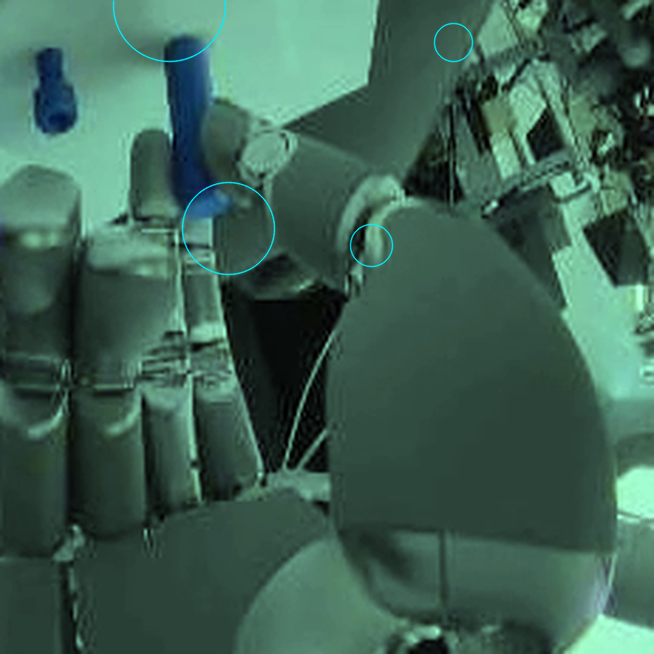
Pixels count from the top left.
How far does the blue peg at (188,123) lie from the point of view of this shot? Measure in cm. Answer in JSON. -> {"value_cm": 10.4}
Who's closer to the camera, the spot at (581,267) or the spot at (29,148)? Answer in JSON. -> {"value": "spot at (29,148)"}
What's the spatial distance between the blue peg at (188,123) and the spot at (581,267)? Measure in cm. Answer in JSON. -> {"value_cm": 346.6}
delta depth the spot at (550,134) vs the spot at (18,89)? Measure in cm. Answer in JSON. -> {"value_cm": 116.1}
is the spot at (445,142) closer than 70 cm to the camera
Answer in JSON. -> {"value": false}
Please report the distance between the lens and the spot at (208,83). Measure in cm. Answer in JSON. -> {"value_cm": 10.9}
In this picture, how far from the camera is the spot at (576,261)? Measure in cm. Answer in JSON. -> {"value_cm": 280.4}
